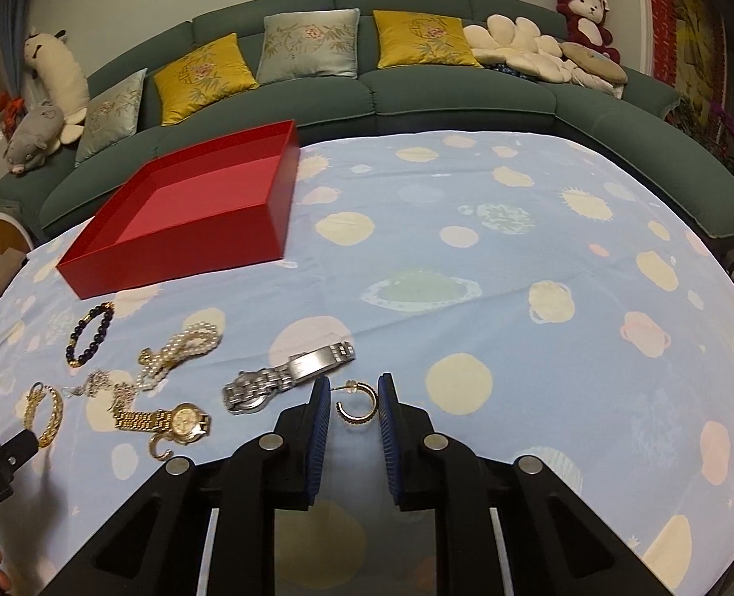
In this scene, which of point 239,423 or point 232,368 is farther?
point 232,368

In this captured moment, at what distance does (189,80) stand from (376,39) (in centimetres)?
81.1

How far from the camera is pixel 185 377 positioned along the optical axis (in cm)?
16.2

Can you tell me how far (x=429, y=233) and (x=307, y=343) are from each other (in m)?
0.127

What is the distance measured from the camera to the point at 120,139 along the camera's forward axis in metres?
0.897

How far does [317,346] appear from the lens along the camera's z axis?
17.2cm

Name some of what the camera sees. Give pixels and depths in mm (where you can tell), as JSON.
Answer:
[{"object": "light blue spotted tablecloth", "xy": [453, 327], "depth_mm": 173}, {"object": "small gold half-hoop earring", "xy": [370, 412]}, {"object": "empty red cardboard box", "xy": [175, 256], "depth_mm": 209}]

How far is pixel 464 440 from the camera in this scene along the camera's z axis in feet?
0.424

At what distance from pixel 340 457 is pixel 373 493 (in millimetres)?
23

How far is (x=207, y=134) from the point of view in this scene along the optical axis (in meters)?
0.767

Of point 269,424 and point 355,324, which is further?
point 355,324

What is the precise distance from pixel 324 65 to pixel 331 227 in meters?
1.120

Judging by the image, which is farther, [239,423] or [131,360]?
[131,360]

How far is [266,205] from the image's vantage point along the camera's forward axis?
7.58 inches

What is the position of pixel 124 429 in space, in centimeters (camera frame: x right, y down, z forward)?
(-14.8, 8.1, 13.6)

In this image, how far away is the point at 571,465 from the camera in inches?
4.34

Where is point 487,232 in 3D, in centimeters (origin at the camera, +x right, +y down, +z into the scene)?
(9.6, -5.1, 23.1)

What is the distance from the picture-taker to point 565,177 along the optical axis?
11.80 inches
